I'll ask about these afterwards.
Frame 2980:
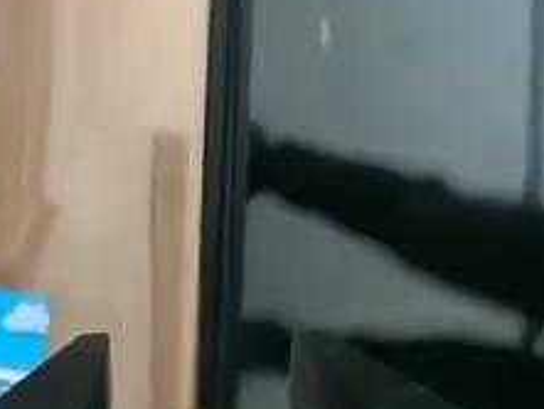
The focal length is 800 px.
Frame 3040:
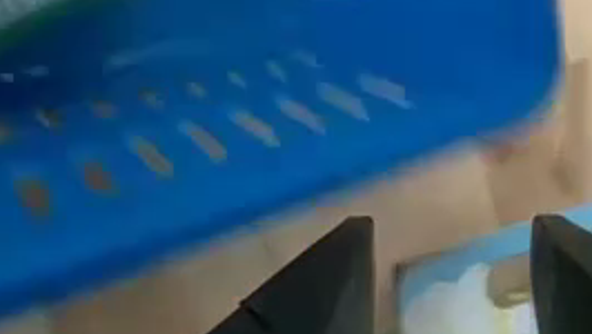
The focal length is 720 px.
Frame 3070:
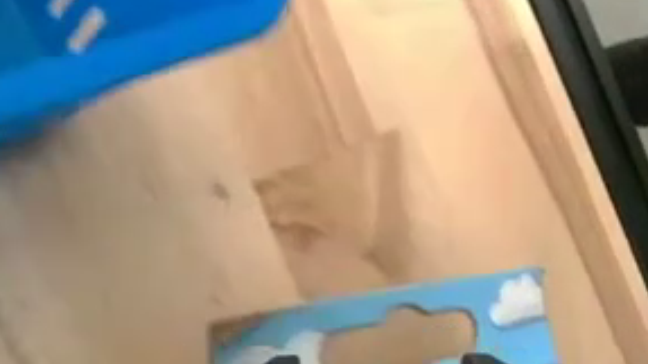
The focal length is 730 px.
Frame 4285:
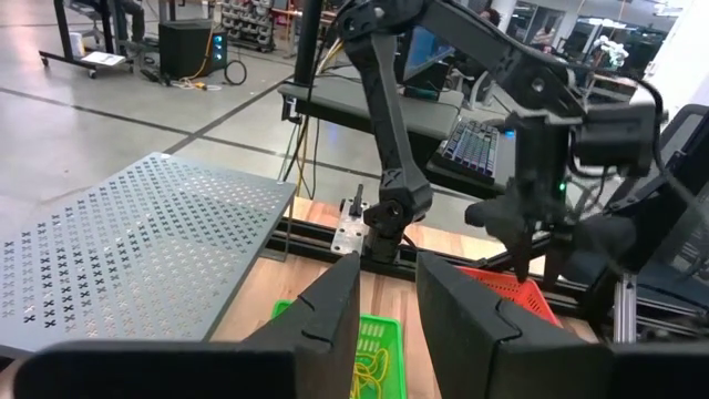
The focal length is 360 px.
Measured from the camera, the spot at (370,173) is 286.1 cm away.
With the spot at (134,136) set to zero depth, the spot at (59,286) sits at -237.6 cm.
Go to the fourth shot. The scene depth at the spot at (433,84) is 110.3 cm.
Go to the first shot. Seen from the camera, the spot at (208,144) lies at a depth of 28.3 cm.
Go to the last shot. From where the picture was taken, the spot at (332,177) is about 267.8 cm away.
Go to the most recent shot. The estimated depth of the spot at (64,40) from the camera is 347.3 cm.
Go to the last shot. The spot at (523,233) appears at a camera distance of 42.7 cm.
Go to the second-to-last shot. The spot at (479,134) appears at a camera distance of 17.6 cm.
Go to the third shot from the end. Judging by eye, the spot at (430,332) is 14.3 cm from the camera.
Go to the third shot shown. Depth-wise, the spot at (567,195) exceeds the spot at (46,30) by 5.8 cm.
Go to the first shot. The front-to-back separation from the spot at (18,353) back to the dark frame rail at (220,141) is 7.8 cm.
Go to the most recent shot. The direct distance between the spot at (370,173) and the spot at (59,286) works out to 261.4 cm.
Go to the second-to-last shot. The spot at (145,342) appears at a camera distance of 12.7 cm.
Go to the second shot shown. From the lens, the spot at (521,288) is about 15.3 cm away.
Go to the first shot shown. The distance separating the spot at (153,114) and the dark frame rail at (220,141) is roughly 3.0 cm.
